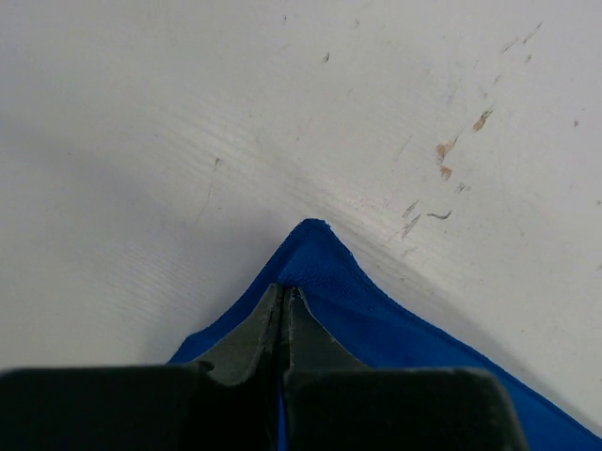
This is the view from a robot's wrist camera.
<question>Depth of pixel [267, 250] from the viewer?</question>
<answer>0.223 m.</answer>
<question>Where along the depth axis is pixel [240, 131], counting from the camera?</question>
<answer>0.215 m.</answer>
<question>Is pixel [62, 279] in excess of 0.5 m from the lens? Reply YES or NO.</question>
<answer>NO.</answer>
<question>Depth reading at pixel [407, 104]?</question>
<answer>0.227 m.</answer>
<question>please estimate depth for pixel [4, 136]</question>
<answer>0.199 m.</answer>
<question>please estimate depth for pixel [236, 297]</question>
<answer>0.222 m.</answer>
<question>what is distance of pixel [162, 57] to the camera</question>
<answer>0.207 m.</answer>
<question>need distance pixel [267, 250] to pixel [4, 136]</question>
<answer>0.158 m.</answer>
